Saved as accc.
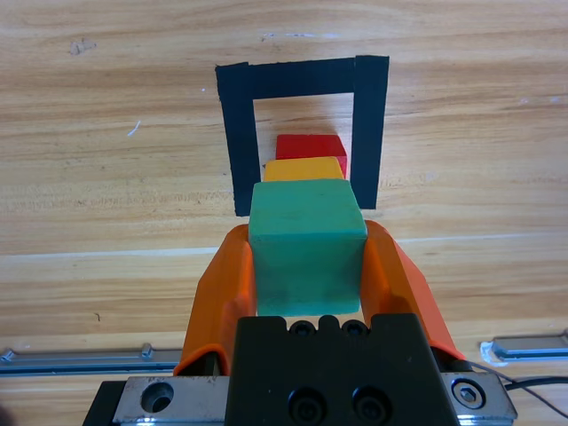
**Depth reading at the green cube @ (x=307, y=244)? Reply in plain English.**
4.8 inches from the camera.

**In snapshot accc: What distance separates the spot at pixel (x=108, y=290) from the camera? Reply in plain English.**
That's 11.6 inches.

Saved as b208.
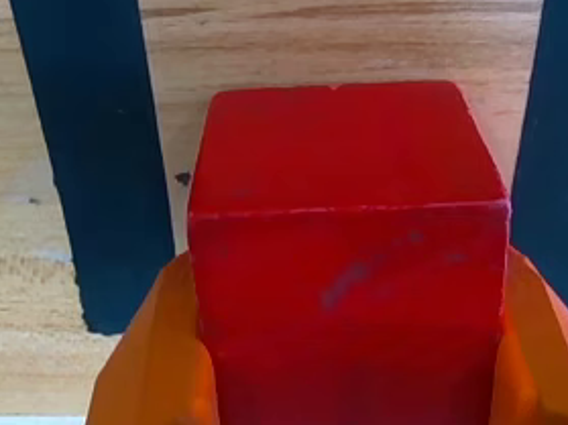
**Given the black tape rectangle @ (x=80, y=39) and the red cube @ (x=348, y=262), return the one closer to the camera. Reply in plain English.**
the red cube

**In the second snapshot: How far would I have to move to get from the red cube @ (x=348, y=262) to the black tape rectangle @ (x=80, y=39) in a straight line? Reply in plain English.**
Best guess: 2.3 inches.

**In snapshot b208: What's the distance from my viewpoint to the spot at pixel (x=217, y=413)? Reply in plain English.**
Around 4.3 inches.

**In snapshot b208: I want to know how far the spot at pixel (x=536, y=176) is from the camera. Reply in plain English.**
5.5 inches from the camera.

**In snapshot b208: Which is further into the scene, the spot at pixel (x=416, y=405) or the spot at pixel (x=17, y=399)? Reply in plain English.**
The spot at pixel (x=17, y=399) is the more distant one.

